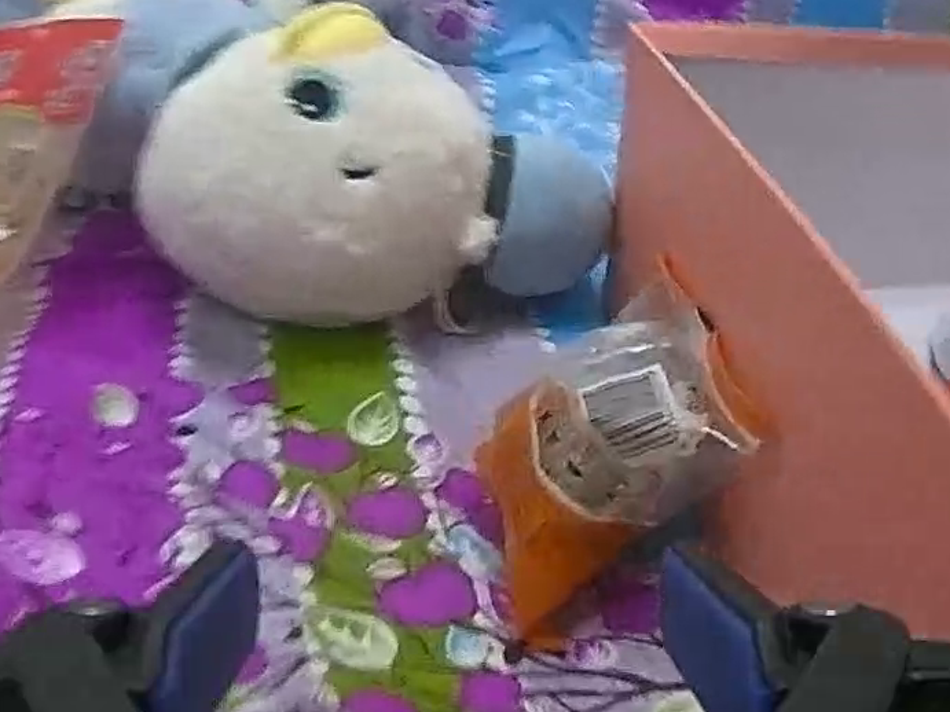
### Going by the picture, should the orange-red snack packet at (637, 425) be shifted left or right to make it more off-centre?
right

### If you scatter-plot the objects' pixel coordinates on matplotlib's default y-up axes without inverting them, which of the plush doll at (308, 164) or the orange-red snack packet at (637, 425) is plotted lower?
the plush doll

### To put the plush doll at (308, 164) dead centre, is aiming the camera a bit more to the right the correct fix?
no

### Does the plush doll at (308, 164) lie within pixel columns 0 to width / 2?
yes

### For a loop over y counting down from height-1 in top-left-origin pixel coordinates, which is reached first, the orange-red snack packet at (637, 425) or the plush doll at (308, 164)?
the orange-red snack packet

